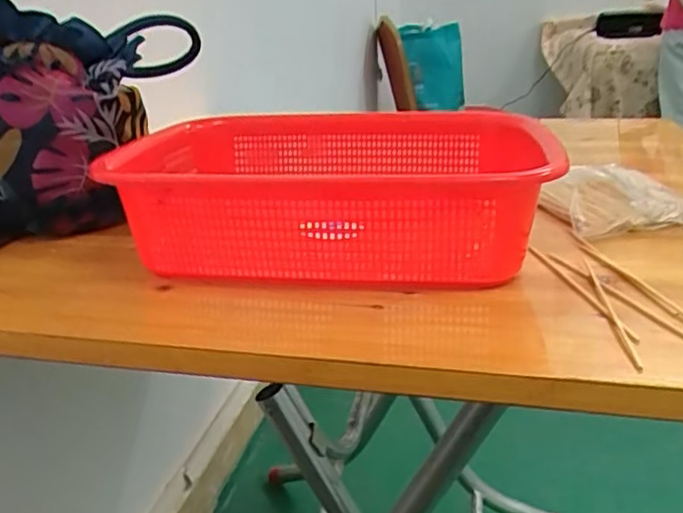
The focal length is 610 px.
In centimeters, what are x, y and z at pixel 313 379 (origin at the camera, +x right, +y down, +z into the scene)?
(-1.6, 7.1, 35.0)

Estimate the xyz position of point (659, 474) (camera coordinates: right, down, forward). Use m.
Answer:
(0.593, 0.405, 1.138)

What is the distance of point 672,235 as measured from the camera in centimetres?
48.5

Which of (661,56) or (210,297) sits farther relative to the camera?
(661,56)

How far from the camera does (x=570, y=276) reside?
0.427m

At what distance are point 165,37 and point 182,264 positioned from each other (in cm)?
30.1

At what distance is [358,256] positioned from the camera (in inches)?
16.36

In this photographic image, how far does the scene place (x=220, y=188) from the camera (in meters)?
0.387

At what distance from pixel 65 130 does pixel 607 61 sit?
6.889 ft

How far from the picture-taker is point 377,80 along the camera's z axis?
258.6 cm

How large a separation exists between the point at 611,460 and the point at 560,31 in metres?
2.036

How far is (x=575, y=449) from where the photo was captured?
118.8 centimetres

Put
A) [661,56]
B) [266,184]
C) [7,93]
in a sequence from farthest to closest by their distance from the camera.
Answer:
[661,56]
[7,93]
[266,184]

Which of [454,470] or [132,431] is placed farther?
[132,431]

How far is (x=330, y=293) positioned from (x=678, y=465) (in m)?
1.032

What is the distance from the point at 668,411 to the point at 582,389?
0.042 meters

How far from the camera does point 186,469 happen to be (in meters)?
1.043

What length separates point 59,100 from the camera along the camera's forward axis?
50.7 cm

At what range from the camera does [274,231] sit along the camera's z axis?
407mm

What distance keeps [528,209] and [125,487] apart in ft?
2.552

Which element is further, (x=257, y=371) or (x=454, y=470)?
(x=454, y=470)

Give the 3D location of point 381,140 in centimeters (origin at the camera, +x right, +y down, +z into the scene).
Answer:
(3.9, -11.3, 59.5)

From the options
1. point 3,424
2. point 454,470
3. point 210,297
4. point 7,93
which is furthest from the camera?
point 3,424
